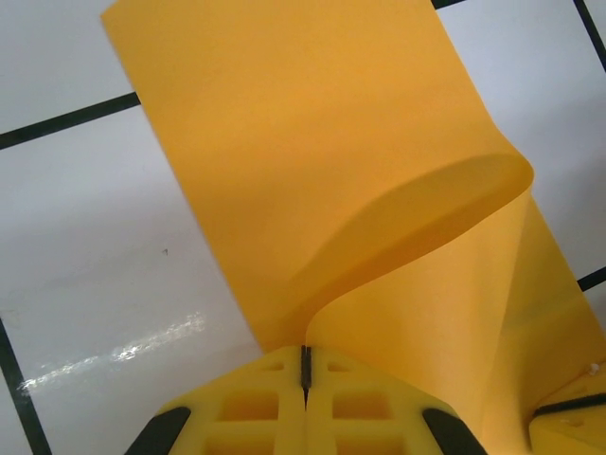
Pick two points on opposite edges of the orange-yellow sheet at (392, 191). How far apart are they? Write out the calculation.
True size: about 9.5 cm
Edges: (225, 274), (504, 137)
Apparent size = sqrt((504 - 225)^2 + (274 - 137)^2) = 311 px
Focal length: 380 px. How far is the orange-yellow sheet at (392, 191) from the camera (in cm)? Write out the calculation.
Distance from the camera = focal length * true size / apparent size = 380 * 9.5 / 311 = 11.6 cm
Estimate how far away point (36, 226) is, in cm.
9.6
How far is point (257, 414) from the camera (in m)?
0.072
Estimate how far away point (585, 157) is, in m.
0.121
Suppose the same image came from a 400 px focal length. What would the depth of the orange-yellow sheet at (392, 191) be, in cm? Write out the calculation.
Distance from the camera = focal length * true size / apparent size = 400 * 9.5 / 311 = 12.2 cm
